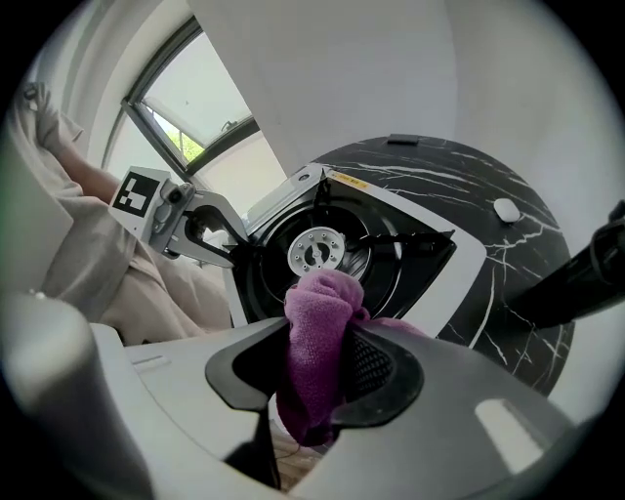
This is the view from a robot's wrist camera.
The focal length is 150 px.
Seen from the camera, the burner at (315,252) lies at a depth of 0.17 m.
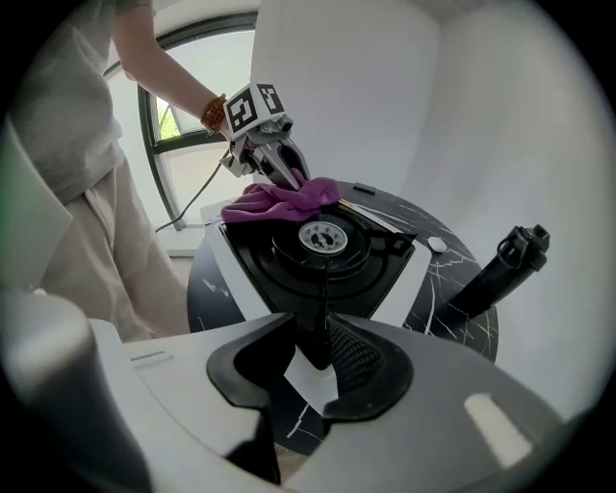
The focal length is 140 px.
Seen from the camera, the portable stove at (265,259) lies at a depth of 0.16 m.
